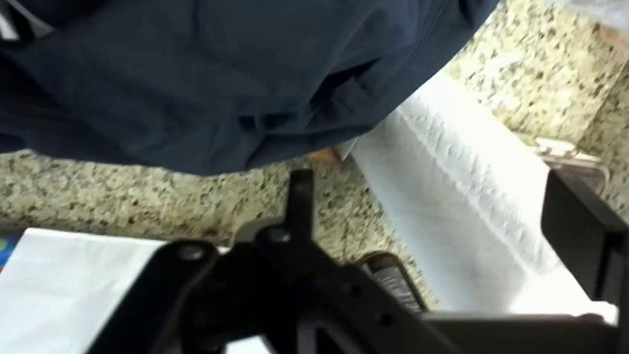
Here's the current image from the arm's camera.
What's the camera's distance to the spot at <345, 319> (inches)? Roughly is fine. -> Roughly 3 in
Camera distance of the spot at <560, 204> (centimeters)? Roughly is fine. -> Roughly 15 cm
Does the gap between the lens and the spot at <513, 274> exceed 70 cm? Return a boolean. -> False
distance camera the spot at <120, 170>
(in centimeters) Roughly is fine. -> Roughly 52 cm
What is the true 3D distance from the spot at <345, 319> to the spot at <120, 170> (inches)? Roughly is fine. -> Roughly 19 in
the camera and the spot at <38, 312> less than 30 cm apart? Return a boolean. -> False
